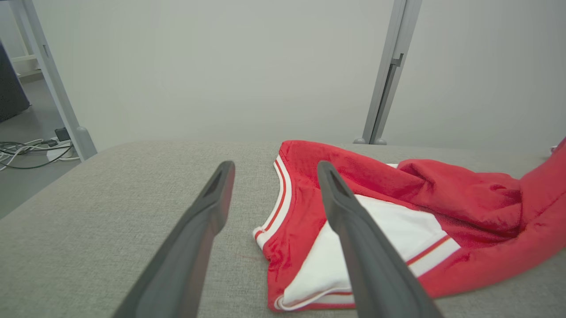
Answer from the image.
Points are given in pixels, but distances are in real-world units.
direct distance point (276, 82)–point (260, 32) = 0.137 metres.
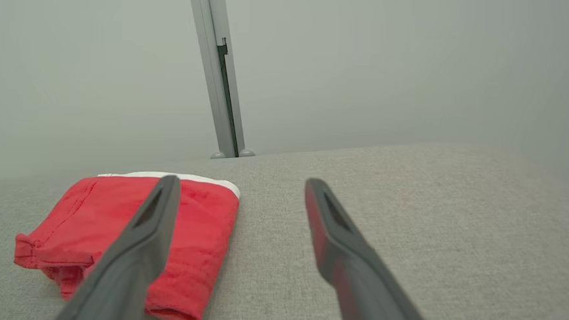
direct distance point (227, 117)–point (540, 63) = 0.639 metres.
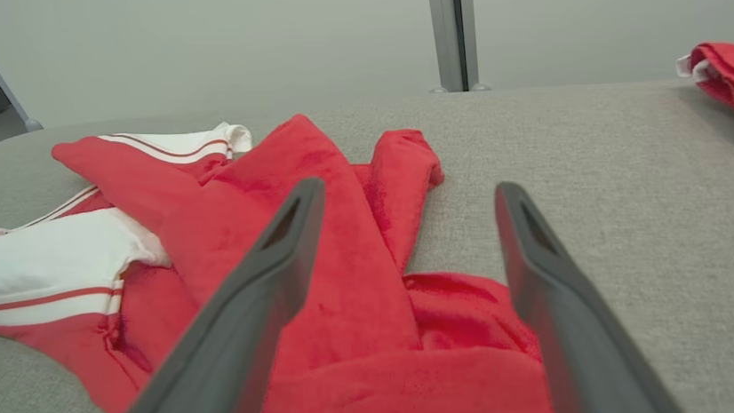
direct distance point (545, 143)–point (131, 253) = 0.266 metres.
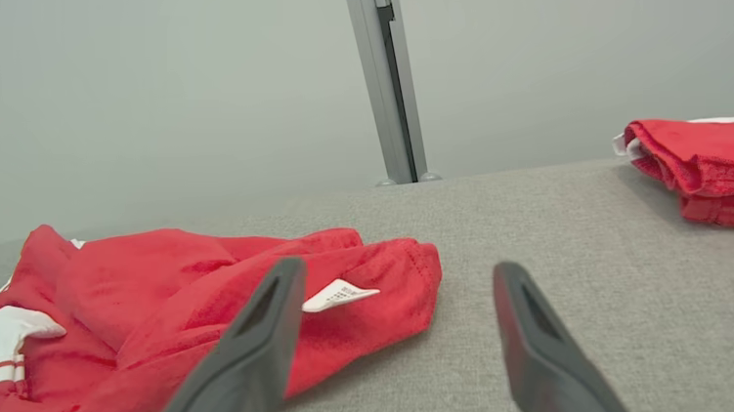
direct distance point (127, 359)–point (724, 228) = 0.333 metres.
